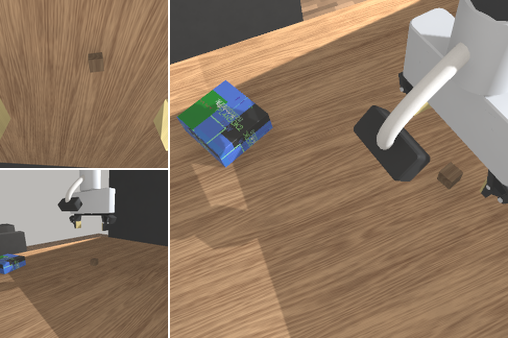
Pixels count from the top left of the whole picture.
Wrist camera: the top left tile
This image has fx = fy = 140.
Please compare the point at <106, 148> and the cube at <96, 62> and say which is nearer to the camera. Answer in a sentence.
I'd say the cube at <96, 62>.
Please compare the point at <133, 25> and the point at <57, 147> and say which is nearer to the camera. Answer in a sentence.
I'd say the point at <133, 25>.
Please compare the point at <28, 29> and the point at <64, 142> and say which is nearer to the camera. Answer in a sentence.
I'd say the point at <28, 29>.
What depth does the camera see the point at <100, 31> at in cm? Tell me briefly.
Somewhere near 19.5 centimetres.
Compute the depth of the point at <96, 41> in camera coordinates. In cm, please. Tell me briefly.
Roughly 20.4 centimetres.
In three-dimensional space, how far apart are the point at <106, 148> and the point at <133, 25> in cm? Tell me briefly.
~35.5 centimetres
